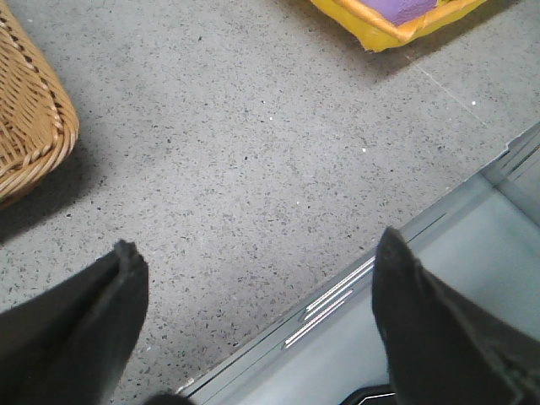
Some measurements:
**If I drew a straight line from pixel (200, 185) to pixel (72, 27), how long would it be? Give it in centimeters. Tell me briefly.**
Approximately 20.4 cm.

**How far apart, point to point, are pixel (189, 247) and pixel (303, 135)? Give it in centimeters. Tell me briefly.**
Estimated: 12.9 cm.

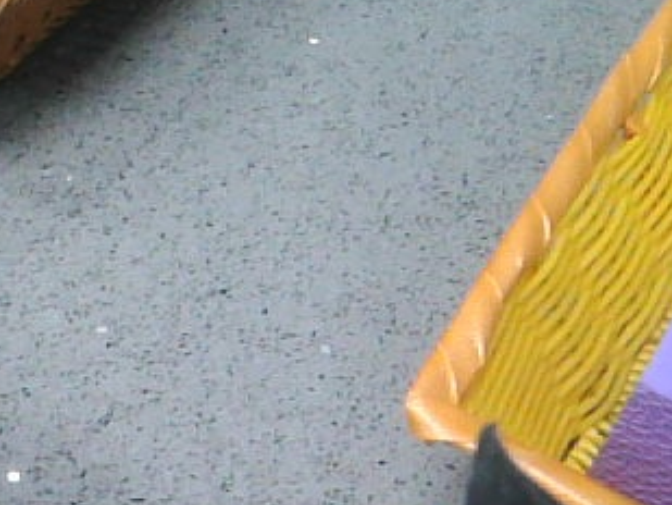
**If I drew a straight line from pixel (246, 157) to pixel (309, 449), how long would it be? Give it in centimeters. Tell me briefly.**
Approximately 13.8 cm.

**How far apart, point to point, are pixel (399, 112) and pixel (368, 425)? Give it in centimeters. Tell me briefly.**
Estimated: 15.4 cm.

